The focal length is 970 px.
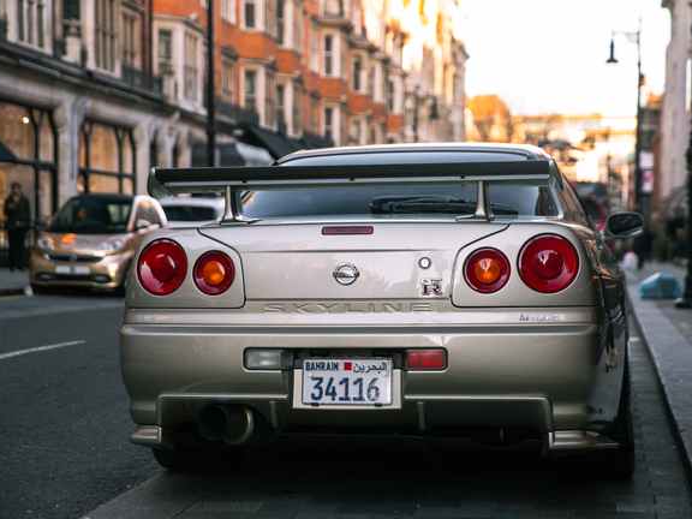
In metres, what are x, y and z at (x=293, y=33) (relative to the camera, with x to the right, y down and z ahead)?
(-2.36, -10.23, 43.87)

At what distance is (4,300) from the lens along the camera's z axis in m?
14.8

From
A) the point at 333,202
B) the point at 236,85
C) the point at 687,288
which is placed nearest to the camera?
the point at 333,202

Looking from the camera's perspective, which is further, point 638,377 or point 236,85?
point 236,85

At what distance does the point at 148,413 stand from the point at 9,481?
107cm

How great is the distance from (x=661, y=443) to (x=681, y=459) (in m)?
0.46

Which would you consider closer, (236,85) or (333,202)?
(333,202)

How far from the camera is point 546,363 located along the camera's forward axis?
3.61 m

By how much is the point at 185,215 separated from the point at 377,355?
15498 millimetres

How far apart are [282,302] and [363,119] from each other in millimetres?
51598

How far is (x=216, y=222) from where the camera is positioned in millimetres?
4190

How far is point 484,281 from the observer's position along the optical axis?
3.72 metres

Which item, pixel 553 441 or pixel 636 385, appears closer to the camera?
pixel 553 441

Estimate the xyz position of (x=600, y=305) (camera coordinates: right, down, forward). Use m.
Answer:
(0.99, 0.18, 3.78)

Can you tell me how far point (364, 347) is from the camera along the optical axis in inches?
145

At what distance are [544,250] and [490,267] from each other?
0.72 feet

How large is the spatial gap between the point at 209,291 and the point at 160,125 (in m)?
29.6

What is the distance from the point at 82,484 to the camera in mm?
4505

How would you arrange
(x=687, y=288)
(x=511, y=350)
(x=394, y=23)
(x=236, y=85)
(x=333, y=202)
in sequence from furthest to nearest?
1. (x=394, y=23)
2. (x=236, y=85)
3. (x=687, y=288)
4. (x=333, y=202)
5. (x=511, y=350)

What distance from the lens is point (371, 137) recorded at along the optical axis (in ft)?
185

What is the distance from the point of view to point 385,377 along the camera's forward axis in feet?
12.0

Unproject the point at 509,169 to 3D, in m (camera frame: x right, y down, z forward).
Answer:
(0.62, -0.34, 3.69)

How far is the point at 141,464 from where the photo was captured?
4923mm
